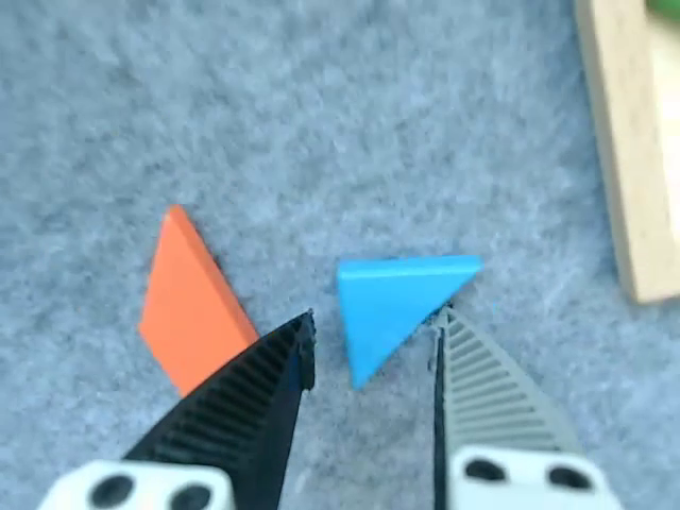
> If I'm looking through this camera, how far away is the light blue triangle at (398, 299), in mm? Leave out the unit.
115
> How far does the camera sit from the spot at pixel (650, 54), in mm? Leave out the unit.
96
> Depth of the orange parallelogram at (192, 308) from the viewer, in mm? Leave out the unit.
120
> Distance, the light blue triangle at (398, 299) to the orange parallelogram at (192, 308), in mm? Leave out the unit.
51
> What's the distance from my viewpoint to the spot at pixel (235, 411), in mm? Leave out the unit.
92
> What's the distance from my viewpoint to the spot at pixel (531, 458), in mm? Leave out the unit.
75
